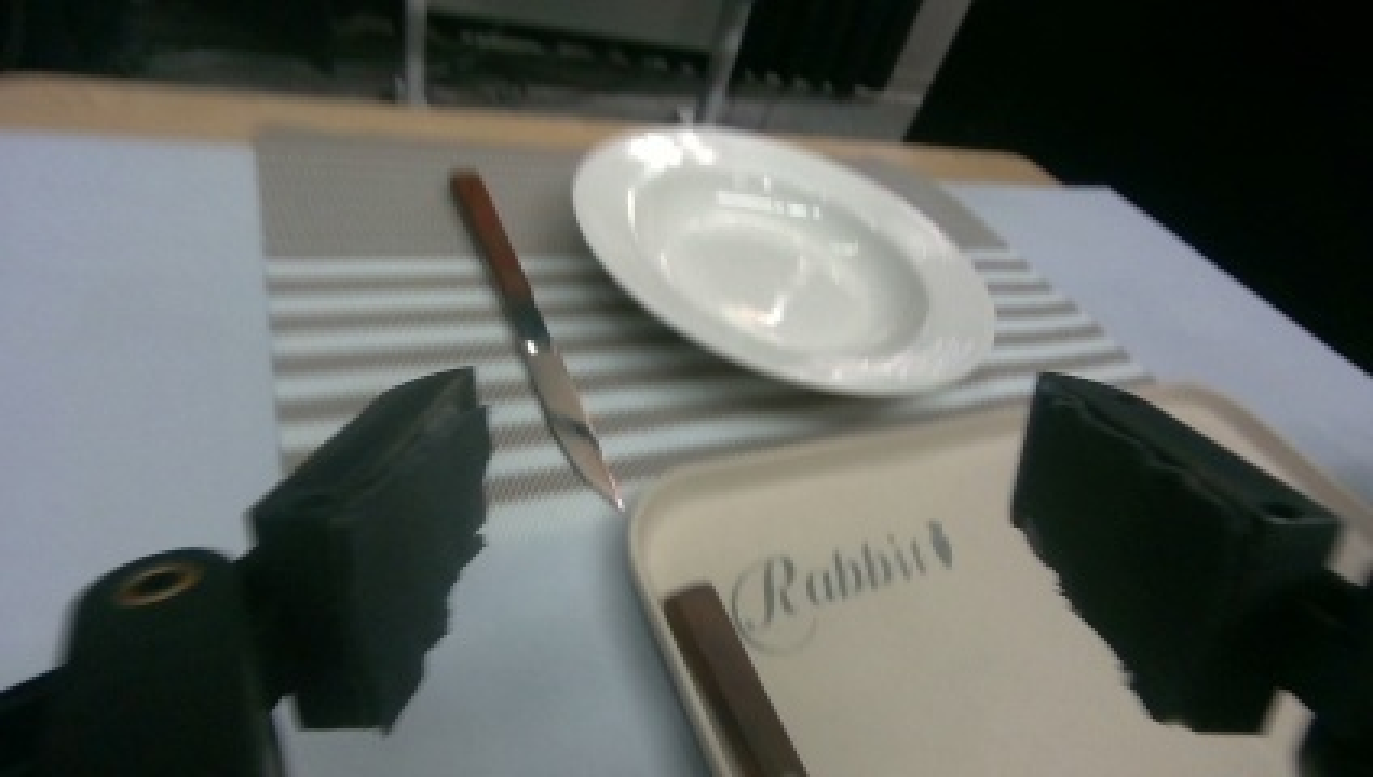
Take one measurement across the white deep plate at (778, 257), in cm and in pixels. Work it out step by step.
Actual size ~ 20.8 cm
Edge pixels: (576, 172), (990, 349)
Size in pixels = sqrt((990 - 576)**2 + (349 - 172)**2) = 450 px
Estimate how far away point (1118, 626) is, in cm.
8.0
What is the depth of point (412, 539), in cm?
7.5
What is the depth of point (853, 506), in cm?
27.2
